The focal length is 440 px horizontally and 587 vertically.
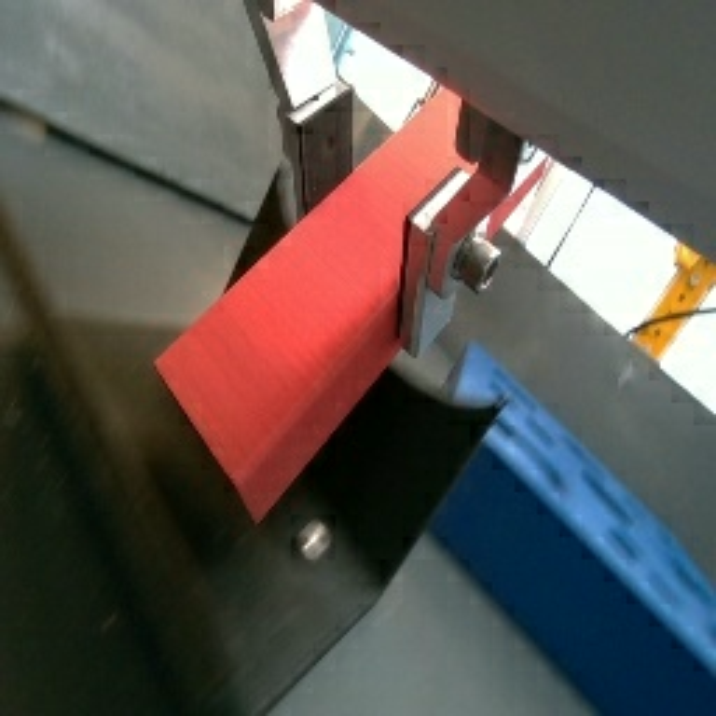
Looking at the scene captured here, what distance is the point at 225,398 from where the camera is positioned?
0.11 metres

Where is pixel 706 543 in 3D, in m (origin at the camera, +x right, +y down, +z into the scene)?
(0.369, 0.145, 0.448)

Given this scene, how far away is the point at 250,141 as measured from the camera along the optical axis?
1.339 feet

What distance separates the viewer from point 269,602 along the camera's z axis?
124 millimetres

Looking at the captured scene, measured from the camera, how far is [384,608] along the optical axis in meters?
0.17

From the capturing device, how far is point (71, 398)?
0.13 metres

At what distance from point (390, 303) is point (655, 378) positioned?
1.636 ft

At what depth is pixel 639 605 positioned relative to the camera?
200 mm

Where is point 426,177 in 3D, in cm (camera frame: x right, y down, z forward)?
(2.5, -4.4, 14.3)

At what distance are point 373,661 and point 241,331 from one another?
0.09m

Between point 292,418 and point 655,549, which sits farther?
point 655,549

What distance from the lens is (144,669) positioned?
96mm

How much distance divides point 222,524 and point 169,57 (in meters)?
0.31

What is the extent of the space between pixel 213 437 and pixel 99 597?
0.04 m

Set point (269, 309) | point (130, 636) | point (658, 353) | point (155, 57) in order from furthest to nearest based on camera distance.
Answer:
point (658, 353) → point (155, 57) → point (269, 309) → point (130, 636)

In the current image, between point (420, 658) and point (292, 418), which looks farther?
point (420, 658)

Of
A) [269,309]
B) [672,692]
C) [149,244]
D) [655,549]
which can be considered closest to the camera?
[269,309]

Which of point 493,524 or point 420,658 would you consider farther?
point 493,524

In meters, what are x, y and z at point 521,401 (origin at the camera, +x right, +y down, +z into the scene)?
(0.142, 0.027, 0.360)

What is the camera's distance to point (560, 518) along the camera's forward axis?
20.7cm

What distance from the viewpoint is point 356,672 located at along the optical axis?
0.450 ft

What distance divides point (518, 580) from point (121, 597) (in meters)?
0.18

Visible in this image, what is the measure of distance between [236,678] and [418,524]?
0.07 meters
